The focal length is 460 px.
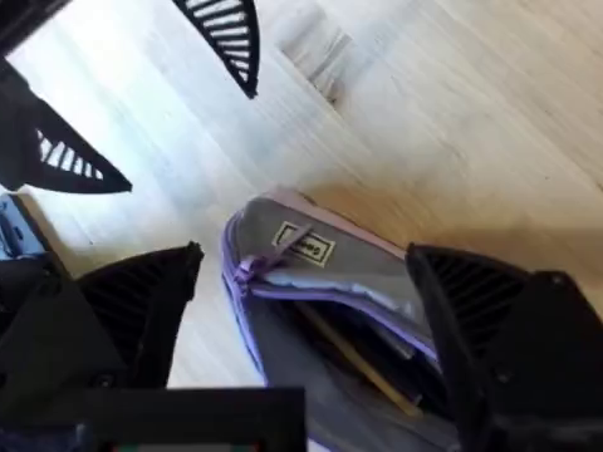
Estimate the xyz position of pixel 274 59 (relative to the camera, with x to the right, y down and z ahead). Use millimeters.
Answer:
(-23, -139, 380)

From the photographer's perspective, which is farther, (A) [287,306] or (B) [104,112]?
(B) [104,112]

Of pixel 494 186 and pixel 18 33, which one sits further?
pixel 494 186

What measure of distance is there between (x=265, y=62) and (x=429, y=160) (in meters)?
0.158

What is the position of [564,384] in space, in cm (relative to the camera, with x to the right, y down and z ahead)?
(6.1, 3.7, 10.7)

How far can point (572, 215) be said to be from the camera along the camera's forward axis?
1.010ft

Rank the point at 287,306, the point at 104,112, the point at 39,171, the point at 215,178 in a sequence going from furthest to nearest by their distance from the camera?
the point at 104,112 → the point at 215,178 → the point at 287,306 → the point at 39,171

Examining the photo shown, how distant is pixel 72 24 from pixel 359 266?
1.245 ft

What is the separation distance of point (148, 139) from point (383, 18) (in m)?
0.228

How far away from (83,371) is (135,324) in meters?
0.021

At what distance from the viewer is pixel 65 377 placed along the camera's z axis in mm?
110

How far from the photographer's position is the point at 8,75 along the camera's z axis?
0.797ft

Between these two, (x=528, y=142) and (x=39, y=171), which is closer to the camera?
(x=39, y=171)

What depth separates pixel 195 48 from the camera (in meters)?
0.405

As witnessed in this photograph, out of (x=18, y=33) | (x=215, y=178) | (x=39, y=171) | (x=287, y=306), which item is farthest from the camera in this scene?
(x=215, y=178)

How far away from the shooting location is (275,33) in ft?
1.247

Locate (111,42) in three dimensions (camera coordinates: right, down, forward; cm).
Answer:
(-18.1, -17.5, 43.4)

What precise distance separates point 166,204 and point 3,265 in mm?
152

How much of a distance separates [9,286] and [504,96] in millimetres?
421

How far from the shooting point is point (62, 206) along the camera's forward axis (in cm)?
44.9

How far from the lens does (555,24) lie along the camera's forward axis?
1.033ft

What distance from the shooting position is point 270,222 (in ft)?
1.040

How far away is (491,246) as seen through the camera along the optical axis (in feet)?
1.060
